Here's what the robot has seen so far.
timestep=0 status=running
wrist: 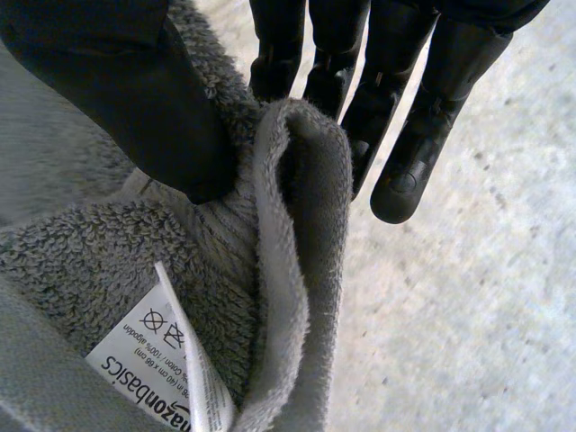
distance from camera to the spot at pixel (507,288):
53.8 cm
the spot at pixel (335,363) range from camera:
47.8 cm
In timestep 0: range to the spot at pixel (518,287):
54.1 cm
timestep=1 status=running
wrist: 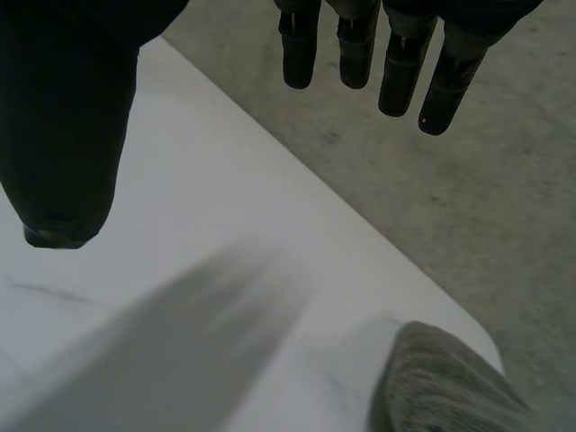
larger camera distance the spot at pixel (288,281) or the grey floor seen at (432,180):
The grey floor seen at (432,180)
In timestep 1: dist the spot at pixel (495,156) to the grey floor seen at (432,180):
9.8 cm
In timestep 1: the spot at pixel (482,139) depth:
54.2 cm
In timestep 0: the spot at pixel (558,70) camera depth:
64.9 cm
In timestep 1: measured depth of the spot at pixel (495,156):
54.1 cm
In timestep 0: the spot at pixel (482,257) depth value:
54.4 cm
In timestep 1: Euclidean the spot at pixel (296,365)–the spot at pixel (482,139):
46.0 cm
